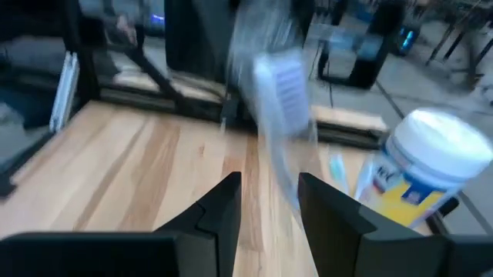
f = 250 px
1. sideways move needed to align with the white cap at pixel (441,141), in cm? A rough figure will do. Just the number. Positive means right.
+22
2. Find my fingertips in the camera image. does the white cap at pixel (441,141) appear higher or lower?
higher
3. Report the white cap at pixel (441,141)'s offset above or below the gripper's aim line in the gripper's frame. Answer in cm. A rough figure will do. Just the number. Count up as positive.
-5
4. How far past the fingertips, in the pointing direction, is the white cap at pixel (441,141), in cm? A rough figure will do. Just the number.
18
